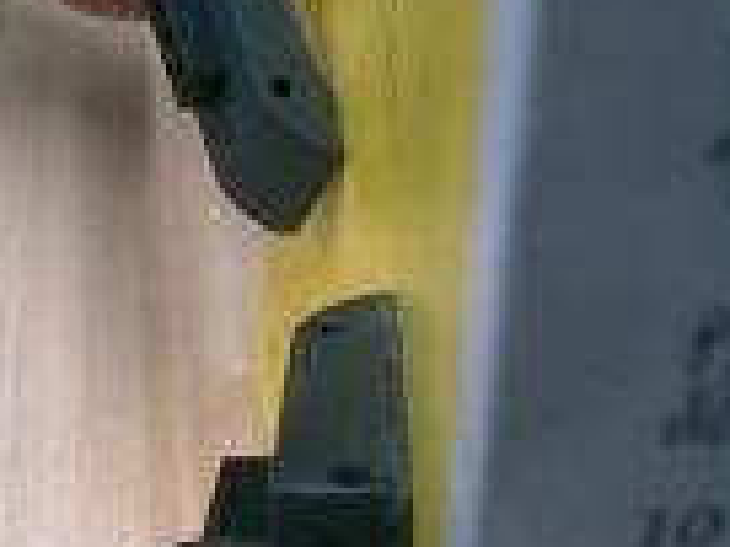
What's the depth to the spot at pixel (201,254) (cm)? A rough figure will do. 26 centimeters.
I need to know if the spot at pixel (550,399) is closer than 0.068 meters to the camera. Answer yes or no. Yes.
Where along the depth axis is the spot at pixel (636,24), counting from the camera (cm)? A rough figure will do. 4 centimeters.
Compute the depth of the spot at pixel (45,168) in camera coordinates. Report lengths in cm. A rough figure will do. 28 centimeters.
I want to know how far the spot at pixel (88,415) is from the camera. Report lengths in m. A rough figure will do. 0.23 meters.
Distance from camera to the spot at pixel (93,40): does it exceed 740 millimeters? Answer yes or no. No.
